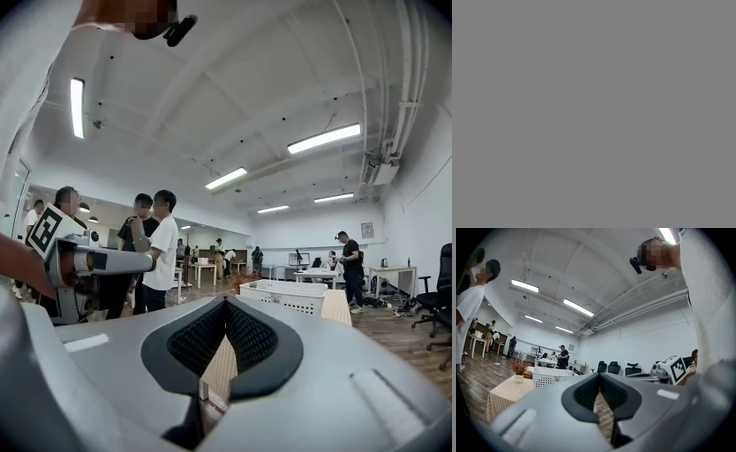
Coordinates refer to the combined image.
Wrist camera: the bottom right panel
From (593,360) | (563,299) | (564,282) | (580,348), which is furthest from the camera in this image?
(580,348)

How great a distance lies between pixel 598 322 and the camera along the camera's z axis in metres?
4.032

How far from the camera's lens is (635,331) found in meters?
2.287

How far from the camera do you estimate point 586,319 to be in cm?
369.1

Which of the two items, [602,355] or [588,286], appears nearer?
[588,286]

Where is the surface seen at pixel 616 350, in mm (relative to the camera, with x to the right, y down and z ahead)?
(829, 446, 2709)

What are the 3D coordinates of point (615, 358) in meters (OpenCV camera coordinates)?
(0.760, 0.785, 2.635)

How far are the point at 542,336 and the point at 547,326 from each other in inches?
36.35

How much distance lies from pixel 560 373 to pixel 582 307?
7.213ft

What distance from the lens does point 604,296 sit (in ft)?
8.140

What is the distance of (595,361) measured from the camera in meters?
3.483

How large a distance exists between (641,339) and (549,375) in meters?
2.514

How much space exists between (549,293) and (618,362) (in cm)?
429.6

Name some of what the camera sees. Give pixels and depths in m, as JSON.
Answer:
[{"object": "basket", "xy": [550, 377], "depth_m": 0.371}]

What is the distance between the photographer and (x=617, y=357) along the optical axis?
2.584 meters

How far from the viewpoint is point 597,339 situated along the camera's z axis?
390.3cm

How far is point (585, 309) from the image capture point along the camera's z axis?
7.449ft

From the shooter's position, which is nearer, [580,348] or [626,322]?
[626,322]
